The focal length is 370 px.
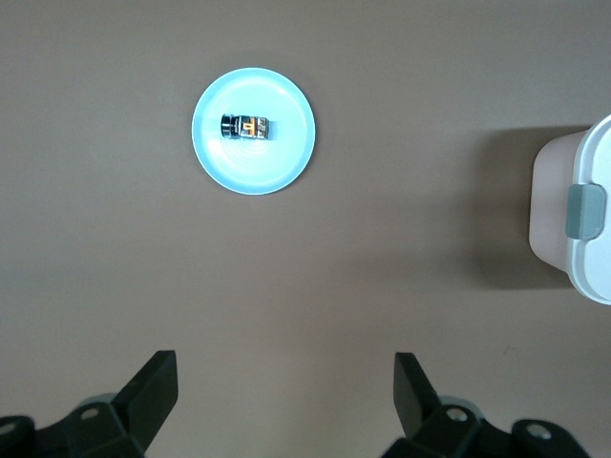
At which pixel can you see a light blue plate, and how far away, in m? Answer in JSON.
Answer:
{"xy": [286, 161], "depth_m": 0.572}

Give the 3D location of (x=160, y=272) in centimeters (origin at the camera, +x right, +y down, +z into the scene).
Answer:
(-24.4, 6.5, 60.9)

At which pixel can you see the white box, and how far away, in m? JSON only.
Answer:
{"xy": [584, 243], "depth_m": 0.435}

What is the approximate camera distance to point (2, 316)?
62.5 centimetres

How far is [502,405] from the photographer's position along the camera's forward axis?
2.099 ft

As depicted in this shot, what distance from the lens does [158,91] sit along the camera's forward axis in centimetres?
56.3

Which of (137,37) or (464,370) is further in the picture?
(464,370)

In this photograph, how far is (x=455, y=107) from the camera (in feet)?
1.84

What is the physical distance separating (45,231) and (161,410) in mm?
602

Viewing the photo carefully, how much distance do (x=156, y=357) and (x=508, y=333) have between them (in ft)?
2.06

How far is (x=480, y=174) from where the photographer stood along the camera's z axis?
0.58 metres

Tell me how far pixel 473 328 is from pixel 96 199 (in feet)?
2.14

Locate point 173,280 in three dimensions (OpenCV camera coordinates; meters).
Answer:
(-0.224, 0.078, 0.611)

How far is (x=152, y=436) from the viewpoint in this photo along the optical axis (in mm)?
126

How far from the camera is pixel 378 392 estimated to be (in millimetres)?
638

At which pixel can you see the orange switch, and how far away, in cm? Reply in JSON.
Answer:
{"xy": [247, 126], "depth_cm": 53.4}

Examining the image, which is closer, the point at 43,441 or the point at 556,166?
the point at 43,441

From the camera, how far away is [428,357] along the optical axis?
0.63m

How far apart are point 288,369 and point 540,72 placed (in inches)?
24.28

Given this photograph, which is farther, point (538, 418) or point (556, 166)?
point (538, 418)
